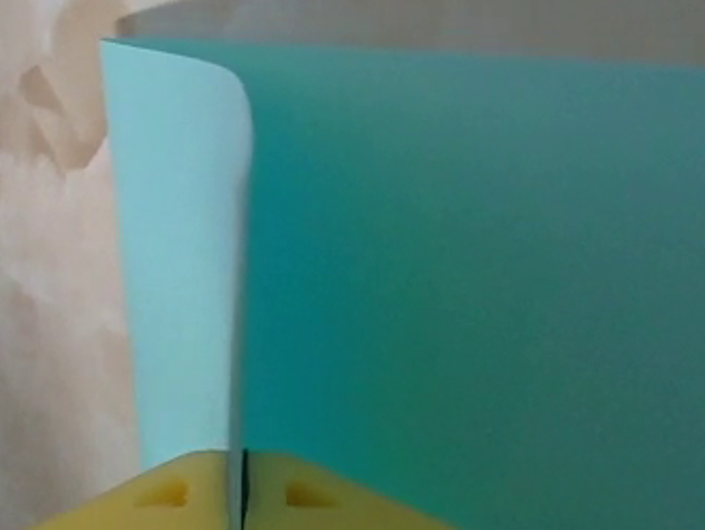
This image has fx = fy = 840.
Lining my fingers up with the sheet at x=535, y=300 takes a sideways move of 0.03 metres to the right.
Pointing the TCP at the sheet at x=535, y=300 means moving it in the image up.
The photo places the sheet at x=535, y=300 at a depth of 0.09 metres.
